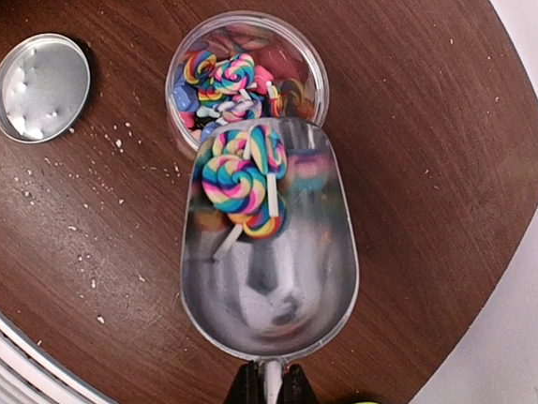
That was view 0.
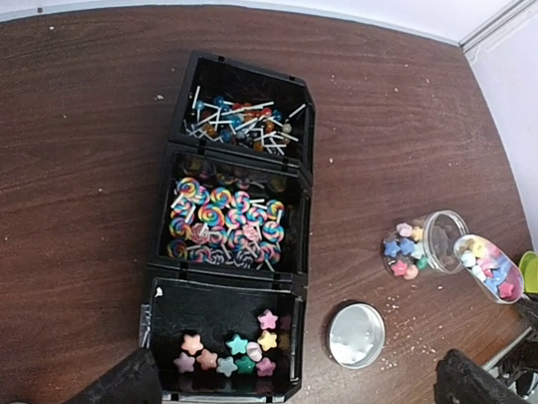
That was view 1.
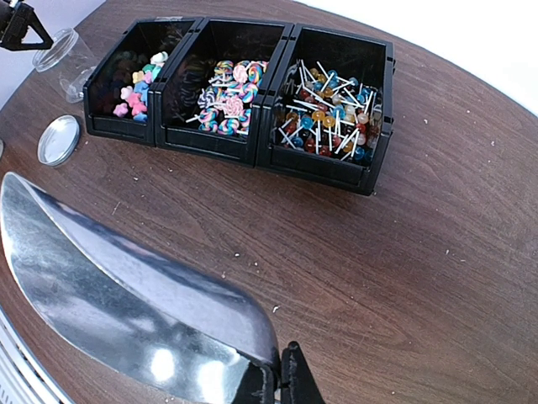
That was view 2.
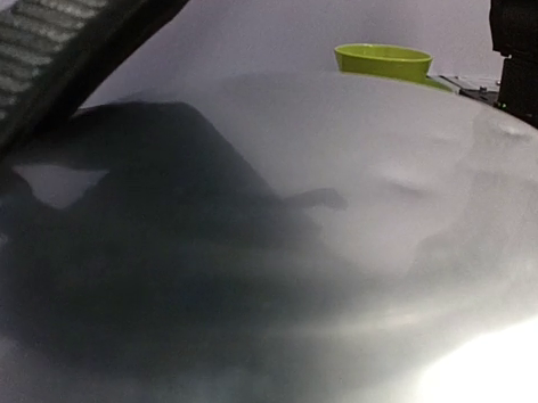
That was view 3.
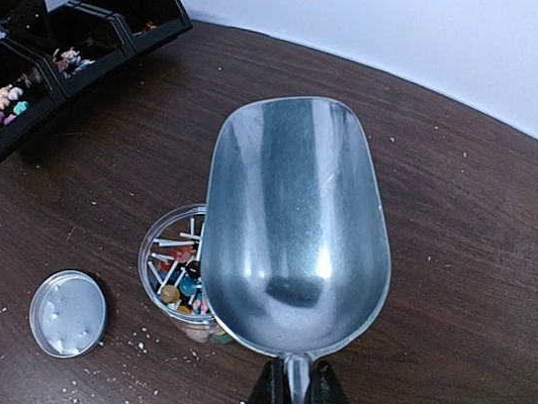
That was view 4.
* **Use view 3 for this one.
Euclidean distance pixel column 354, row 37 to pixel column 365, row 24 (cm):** 2.5
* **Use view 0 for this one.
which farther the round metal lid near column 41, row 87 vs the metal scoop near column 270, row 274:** round metal lid
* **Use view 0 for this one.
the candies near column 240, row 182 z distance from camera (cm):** 11.8
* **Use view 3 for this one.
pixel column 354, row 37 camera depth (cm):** 52.3
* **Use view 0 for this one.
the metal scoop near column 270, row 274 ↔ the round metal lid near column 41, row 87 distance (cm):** 23.0
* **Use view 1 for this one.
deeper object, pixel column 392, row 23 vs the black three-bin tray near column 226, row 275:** pixel column 392, row 23
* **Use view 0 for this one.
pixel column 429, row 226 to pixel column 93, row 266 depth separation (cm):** 10.1
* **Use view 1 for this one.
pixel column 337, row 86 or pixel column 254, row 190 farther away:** pixel column 337, row 86
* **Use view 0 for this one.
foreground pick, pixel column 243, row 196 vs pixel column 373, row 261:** pixel column 243, row 196
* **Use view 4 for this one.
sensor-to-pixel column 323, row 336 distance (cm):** 9.6
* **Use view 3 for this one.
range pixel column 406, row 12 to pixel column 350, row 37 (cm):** 9.7
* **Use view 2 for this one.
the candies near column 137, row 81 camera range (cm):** 36.3
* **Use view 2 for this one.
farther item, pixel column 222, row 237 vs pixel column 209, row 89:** pixel column 209, row 89
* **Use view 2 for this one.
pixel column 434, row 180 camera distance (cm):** 30.2
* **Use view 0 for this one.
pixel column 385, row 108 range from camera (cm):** 28.8
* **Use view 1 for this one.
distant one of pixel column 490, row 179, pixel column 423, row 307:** pixel column 490, row 179
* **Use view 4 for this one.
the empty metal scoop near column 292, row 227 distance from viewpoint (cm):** 12.6
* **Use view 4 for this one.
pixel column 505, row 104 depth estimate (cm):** 46.0
